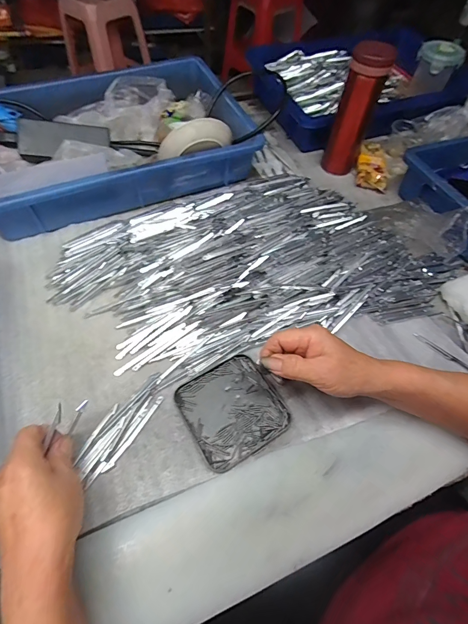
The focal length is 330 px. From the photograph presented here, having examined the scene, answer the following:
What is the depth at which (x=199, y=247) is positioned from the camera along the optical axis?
441mm

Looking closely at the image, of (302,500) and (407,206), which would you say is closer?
(302,500)

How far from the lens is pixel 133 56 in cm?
175.2

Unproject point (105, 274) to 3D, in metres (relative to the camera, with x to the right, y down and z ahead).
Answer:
(-0.171, -0.050, 0.442)

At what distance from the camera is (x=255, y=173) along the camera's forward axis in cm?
60.5

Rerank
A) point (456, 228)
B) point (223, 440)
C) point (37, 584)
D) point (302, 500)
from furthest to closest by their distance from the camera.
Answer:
point (456, 228) > point (223, 440) > point (302, 500) > point (37, 584)

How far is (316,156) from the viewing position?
0.628 metres

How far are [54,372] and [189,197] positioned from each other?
0.334m

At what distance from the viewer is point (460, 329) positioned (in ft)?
1.397

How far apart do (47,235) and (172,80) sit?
397 mm

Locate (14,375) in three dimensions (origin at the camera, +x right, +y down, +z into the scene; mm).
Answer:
(-241, 70, 365)

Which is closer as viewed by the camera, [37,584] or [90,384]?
[37,584]

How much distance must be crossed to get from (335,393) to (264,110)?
0.638 m

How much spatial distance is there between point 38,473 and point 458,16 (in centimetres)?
208.6

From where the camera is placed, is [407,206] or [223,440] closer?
[223,440]

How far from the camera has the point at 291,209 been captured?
0.489 meters

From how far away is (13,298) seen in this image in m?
0.424

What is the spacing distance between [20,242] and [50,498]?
0.376m

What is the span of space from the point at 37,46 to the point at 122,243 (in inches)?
80.21

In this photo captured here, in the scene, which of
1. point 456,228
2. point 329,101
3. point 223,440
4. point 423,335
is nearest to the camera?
point 223,440

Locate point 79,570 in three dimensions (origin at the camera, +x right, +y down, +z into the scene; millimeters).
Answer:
(-128, 214, 276)

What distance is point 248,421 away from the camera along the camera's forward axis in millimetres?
361

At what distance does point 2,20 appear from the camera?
5.480 ft
